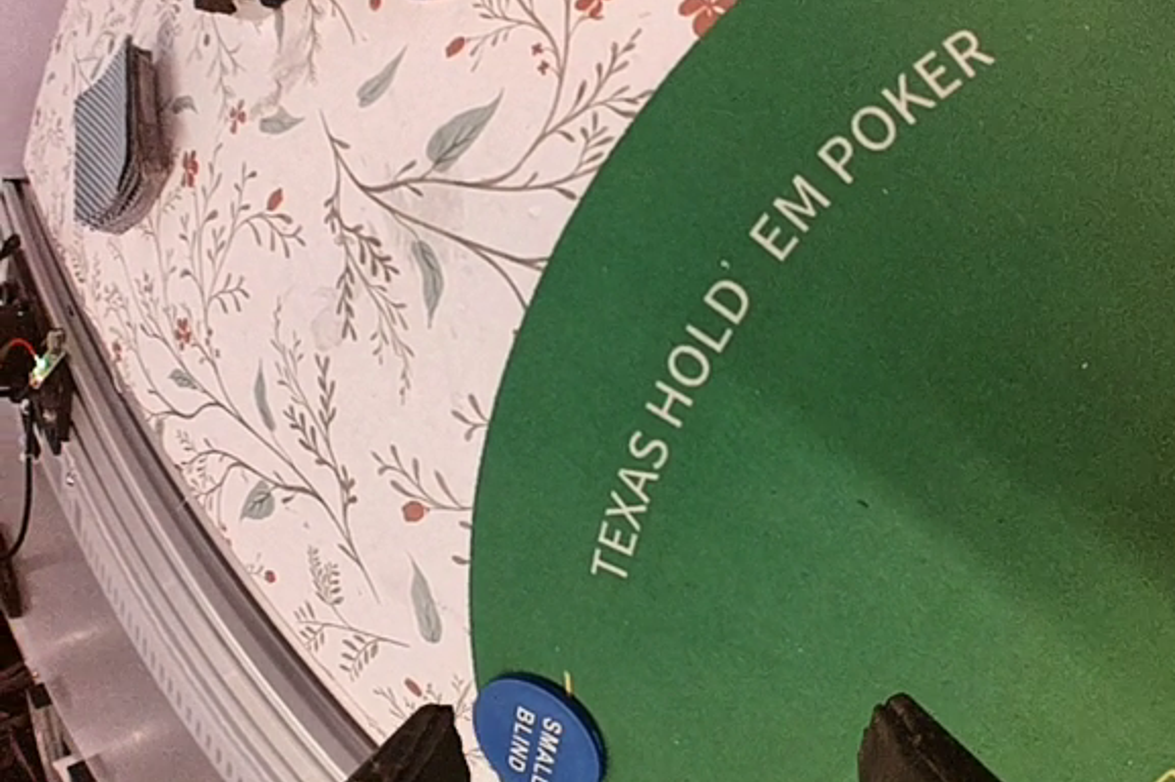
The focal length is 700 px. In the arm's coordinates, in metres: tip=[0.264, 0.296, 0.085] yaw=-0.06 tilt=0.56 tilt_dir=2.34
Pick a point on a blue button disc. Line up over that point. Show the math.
Blue button disc: at (540, 742)
Going straight down, the gripper lands at: (792, 576)
Gap right in the image ≈ -0.075 m
Gap up in the image ≈ -0.066 m
Image right, in the arm's axes = (cos(yaw), sin(yaw)) = (cos(-0.06), sin(-0.06)) = (0.998, -0.060)
Image up, in the arm's axes = (-sin(yaw), cos(yaw)) = (0.060, 0.998)
Move = gap right × image right + gap up × image up = -0.075 × (0.998, -0.060) + (-0.066) × (0.060, 0.998) = (-0.079, -0.061) m
New position = tip + move = (0.264, 0.296) + (-0.079, -0.061) = (0.185, 0.235) m
Distance to move = √((-0.079)² + (-0.061)²) = 0.100 m
Lined up before moving (within 0.02 m)? 0.100 ≥ 0.02, so no
